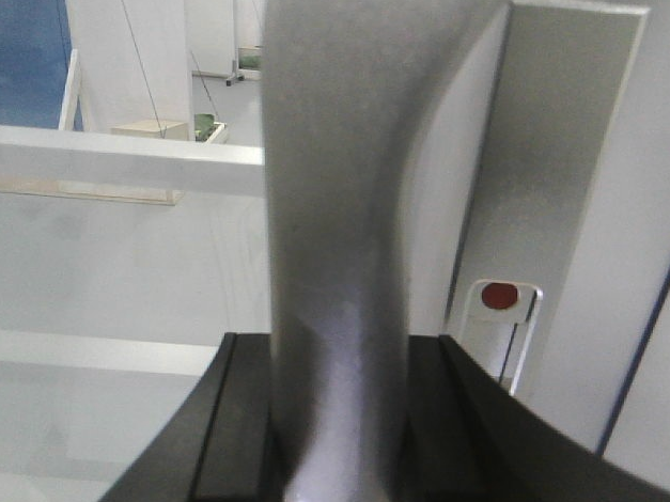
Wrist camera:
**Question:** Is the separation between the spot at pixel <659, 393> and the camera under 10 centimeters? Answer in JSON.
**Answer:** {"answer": false}

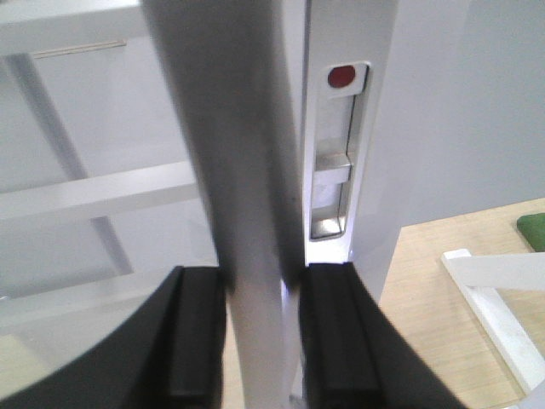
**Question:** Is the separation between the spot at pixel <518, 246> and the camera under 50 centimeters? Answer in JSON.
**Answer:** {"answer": false}

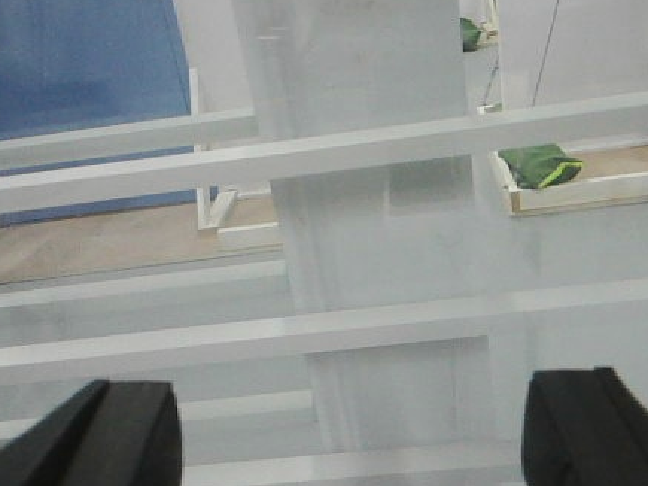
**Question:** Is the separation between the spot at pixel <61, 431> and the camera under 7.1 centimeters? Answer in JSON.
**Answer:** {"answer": false}

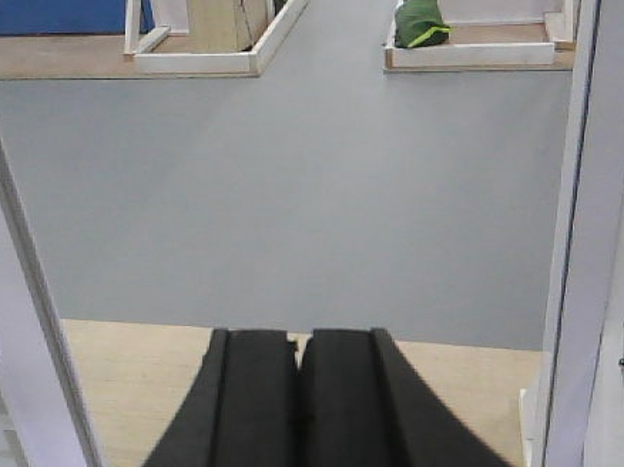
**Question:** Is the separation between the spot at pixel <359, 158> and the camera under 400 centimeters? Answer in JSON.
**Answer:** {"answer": true}

